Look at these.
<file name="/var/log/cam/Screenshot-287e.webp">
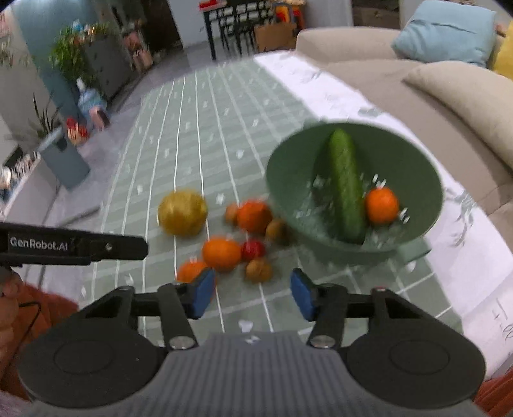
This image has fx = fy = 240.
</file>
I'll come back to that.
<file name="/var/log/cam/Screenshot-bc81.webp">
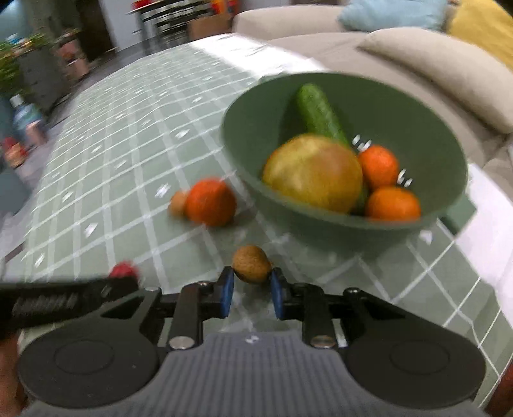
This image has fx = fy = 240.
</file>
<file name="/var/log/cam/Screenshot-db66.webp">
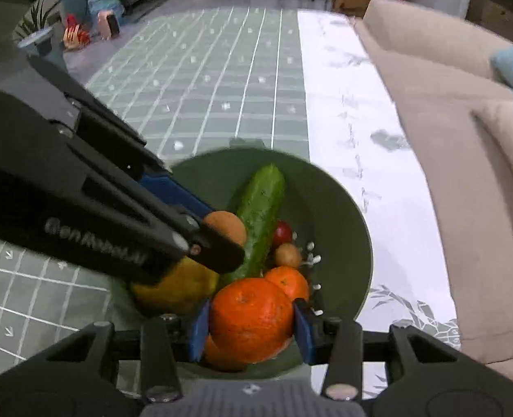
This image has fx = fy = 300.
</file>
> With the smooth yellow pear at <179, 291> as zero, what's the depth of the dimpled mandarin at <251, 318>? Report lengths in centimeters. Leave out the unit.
-8.6
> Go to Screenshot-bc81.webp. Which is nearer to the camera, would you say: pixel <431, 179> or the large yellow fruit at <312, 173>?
large yellow fruit at <312, 173>
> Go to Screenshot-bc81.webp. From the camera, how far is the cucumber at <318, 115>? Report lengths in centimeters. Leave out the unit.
19.7
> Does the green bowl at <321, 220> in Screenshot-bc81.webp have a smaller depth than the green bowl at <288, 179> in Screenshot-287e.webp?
yes
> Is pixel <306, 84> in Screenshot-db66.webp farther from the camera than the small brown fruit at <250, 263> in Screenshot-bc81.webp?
yes
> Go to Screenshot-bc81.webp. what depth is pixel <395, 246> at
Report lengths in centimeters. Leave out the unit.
17.6
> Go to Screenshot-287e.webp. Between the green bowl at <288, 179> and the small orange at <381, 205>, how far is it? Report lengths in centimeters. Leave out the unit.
11.7
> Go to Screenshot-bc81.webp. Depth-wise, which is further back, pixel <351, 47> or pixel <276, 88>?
pixel <351, 47>
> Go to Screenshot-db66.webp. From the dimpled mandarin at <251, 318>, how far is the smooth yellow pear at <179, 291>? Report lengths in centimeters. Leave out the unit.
10.1
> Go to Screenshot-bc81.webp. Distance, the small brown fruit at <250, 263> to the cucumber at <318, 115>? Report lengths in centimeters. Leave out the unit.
14.4
